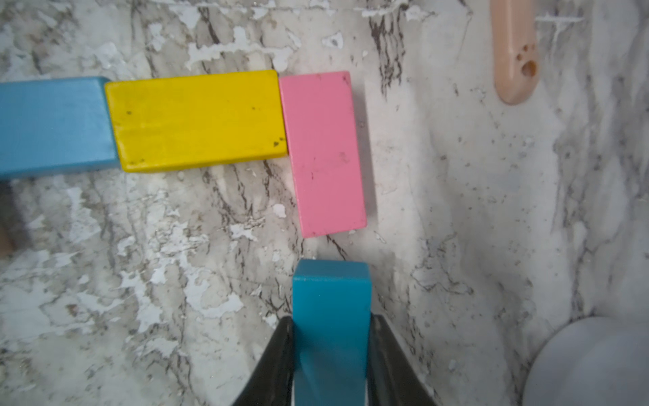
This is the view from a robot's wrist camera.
Input: Which is farther away in this picture, the marbled desk at pixel (456, 211) or the teal block at pixel (331, 295)?
Output: The marbled desk
Input: What depth does the camera see the spot at (446, 301) at? No need to be exact. Write numbers in words.
Output: Twelve centimetres
Input: How far is the yellow block at pixel (196, 120) from me, looking through this camera? No need to be exact. Write numbers in words.
Output: Eight centimetres
Input: I'd like the distance from the camera to the pink block at pixel (323, 150). No need to be exact. Write numbers in words.
Output: Nine centimetres
Input: How far back from the lens is the spot at (407, 180)? No need to be exact. Write numbers in words.
Output: Eleven centimetres
Input: What depth would a depth sensor at the camera report for the spot at (95, 273)? No need to be exact. Write numbers in words.
Output: Ten centimetres
Input: Report the depth value at the spot at (267, 249). No need to be exact. Write numbers in words.
Output: Eleven centimetres
